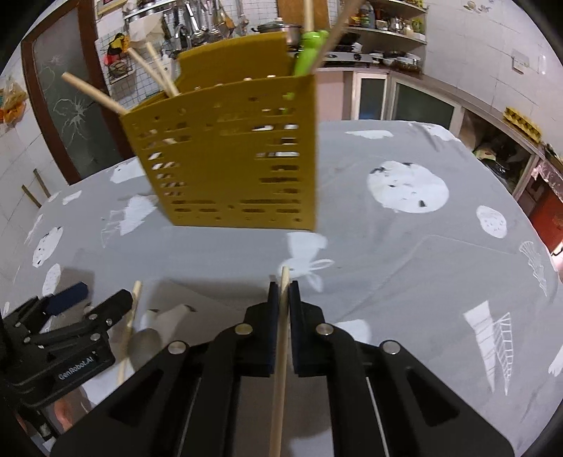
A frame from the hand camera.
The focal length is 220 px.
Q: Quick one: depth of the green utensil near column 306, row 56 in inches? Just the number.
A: 5.1
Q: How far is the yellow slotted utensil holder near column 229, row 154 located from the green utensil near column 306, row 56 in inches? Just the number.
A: 4.0
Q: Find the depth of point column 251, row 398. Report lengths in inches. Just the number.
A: 4.2
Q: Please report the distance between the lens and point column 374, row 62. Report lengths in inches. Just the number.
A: 44.4
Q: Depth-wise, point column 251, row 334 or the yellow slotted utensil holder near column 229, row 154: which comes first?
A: point column 251, row 334
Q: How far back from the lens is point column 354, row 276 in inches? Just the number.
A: 6.2
